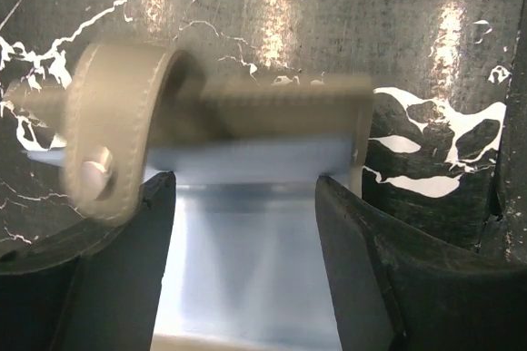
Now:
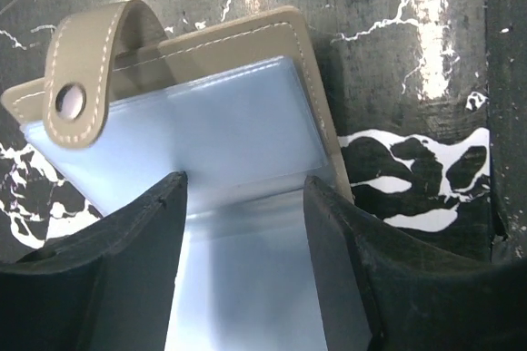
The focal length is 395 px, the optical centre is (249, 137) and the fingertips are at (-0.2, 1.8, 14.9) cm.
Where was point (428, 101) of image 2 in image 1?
[453, 67]
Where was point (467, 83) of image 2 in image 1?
[494, 56]
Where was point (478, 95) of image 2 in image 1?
[502, 70]
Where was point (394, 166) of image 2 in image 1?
[407, 127]
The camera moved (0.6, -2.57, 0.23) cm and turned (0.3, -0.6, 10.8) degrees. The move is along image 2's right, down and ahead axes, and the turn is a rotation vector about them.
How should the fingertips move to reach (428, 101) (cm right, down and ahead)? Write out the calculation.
Same point in image 1: (453, 67)
Lens distortion: small
With the camera's turn undone = (453, 67) rotated by (-0.3, 0.6, -10.8) degrees = (441, 31)
Shift in y = 31 − 101 = -70 px
Pixels from centre = 31 − 137 = -106 px
Depth = (focal length × move down − pixels from centre × move ahead) ÷ shift = (395 × (-2.57) − (-106) × 0.23) ÷ (-70) = (-1015.15 − (-24.38)) ÷ (-70) = -990.77 ÷ (-70) = 14.2 cm
Right of the camera = (x − centre x) × depth ÷ focal length = (428 − 249) × 14.2 ÷ 395 = 6.4 cm
Down from the camera = (y − centre y) × depth ÷ focal length = (101 − 137) × 14.2 ÷ 395 = -1.3 cm
From the fingertips = (right, down, depth) − fingertips = (6.4, -1.3, 14.2) − (-0.2, 1.8, 14.9) = (6.6, -3.1, -0.7) cm
Would closing now pinch that exact spot? no
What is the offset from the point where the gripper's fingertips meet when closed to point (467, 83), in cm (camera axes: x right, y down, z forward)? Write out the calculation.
Same point in image 1: (494, 56)
Lens distortion: small
With the camera's turn undone = (494, 56) rotated by (-0.3, 0.6, -10.8) degrees = (480, 13)
Shift in y = 13 − 83 = -70 px
Pixels from centre = 13 − 137 = -124 px
Depth = (focal length × move down − pixels from centre × move ahead) ÷ shift = (395 × (-2.57) − (-124) × 0.23) ÷ (-70) = (-1015.15 − (-28.52)) ÷ (-70) = -986.63 ÷ (-70) = 14.1 cm
Right of the camera = (x − centre x) × depth ÷ focal length = (467 − 249) × 14.1 ÷ 395 = 7.8 cm
Down from the camera = (y − centre y) × depth ÷ focal length = (83 − 137) × 14.1 ÷ 395 = -1.9 cm
From the fingertips = (right, down, depth) − fingertips = (7.8, -1.9, 14.1) − (-0.2, 1.8, 14.9) = (8.0, -3.7, -0.8) cm
Would closing now pinch that exact spot? no
